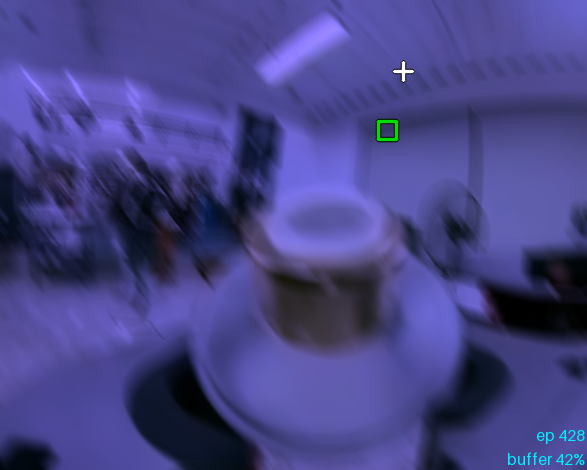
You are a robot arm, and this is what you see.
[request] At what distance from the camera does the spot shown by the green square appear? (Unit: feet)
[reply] Approx. 8.9 ft
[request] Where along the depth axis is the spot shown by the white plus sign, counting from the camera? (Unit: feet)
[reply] Approx. 5.9 ft
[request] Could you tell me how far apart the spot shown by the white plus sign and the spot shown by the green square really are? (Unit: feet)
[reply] Approx. 3.2 ft
